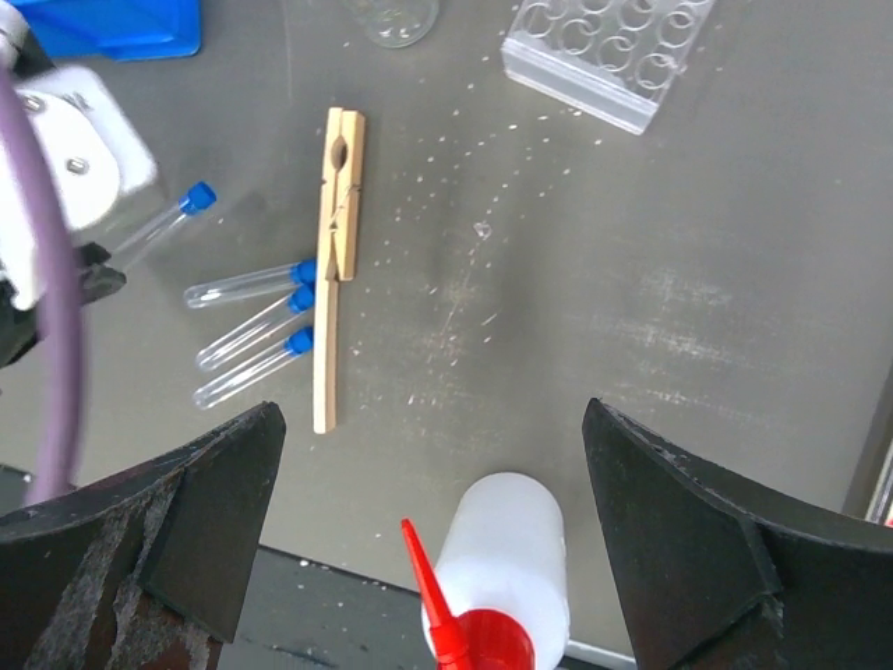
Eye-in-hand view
<question>Which lies at a smaller distance from the gripper's fingertips, the red nozzle seen at (448,635) or the wooden clamp seen at (345,131)?</question>
<answer>the red nozzle</answer>
<question>So, the blue cap seen at (200,196) or the white squeeze bottle seen at (494,596), which would you say is farther from the gripper's fingertips?</question>
<answer>the blue cap</answer>
